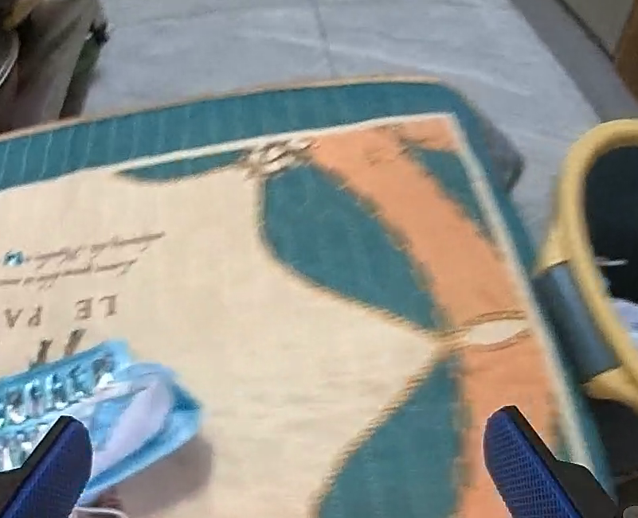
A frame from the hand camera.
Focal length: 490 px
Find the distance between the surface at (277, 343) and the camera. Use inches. 9.9 inches
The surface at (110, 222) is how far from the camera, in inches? 11.6 inches
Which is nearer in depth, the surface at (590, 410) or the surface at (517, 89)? the surface at (590, 410)
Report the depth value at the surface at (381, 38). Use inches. 31.8 inches
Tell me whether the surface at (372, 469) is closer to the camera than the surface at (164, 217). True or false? true
